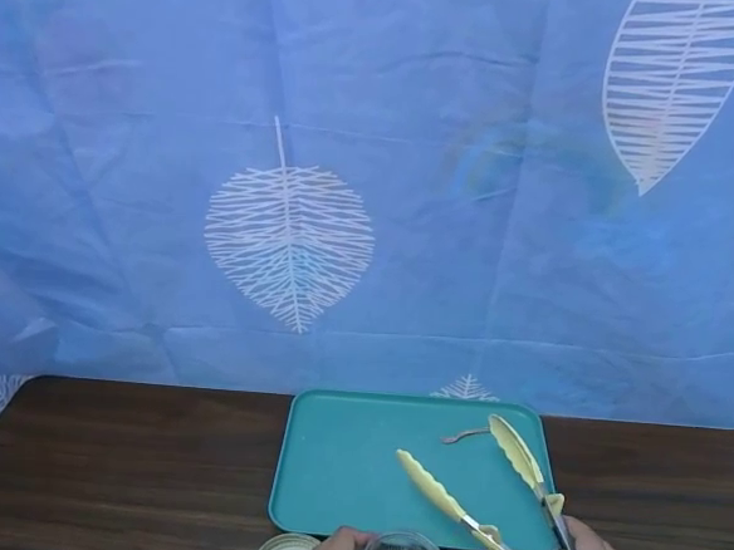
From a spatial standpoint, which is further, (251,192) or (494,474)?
(494,474)

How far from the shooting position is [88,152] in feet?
1.66

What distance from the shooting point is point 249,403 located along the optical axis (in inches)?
30.35

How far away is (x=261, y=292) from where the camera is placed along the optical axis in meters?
0.63

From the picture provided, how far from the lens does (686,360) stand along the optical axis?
651 mm

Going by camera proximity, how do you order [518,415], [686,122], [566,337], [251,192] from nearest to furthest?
[686,122], [251,192], [566,337], [518,415]

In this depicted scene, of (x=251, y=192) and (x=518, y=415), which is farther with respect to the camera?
(x=518, y=415)

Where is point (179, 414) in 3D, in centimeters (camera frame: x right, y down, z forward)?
(-24.3, 20.0, 74.4)

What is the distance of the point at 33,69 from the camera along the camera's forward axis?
1.496 feet

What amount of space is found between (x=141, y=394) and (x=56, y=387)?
125 millimetres

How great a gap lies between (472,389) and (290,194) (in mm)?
359

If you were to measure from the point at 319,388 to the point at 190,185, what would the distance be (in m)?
0.33

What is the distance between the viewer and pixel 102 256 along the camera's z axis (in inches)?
22.89

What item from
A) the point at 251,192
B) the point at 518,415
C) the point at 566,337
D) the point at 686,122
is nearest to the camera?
the point at 686,122

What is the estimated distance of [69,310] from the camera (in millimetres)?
662

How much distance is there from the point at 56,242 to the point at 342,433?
1.280ft

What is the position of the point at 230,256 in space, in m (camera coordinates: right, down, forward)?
(-0.138, -0.020, 0.600)

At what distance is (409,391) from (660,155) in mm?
398

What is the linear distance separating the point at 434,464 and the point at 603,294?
28.8cm

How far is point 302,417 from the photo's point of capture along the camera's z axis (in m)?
0.71

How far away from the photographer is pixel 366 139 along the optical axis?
52.1cm

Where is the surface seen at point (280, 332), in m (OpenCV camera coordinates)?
(-0.100, 0.073, 0.678)
